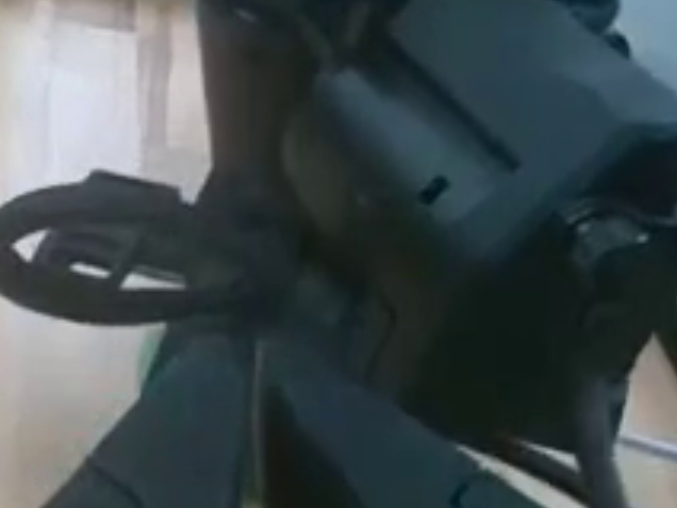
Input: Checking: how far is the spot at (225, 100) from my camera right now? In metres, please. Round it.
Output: 0.25 m
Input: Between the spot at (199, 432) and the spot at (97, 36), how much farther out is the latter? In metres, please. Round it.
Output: 0.48 m
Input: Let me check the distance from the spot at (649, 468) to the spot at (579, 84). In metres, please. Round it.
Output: 0.29 m
